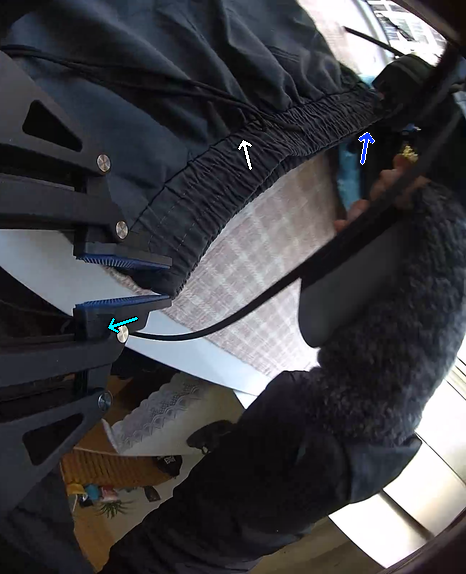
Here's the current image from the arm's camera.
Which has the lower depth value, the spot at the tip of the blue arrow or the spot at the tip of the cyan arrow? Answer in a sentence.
For the spot at the tip of the blue arrow versus the spot at the tip of the cyan arrow, closer to the camera is the spot at the tip of the cyan arrow.

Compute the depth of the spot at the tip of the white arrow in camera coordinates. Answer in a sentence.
The camera is separated from the spot at the tip of the white arrow by 17.6 cm.

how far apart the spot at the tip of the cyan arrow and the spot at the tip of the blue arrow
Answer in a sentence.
Taking depth into account, the spot at the tip of the cyan arrow and the spot at the tip of the blue arrow are 28.9 cm apart.

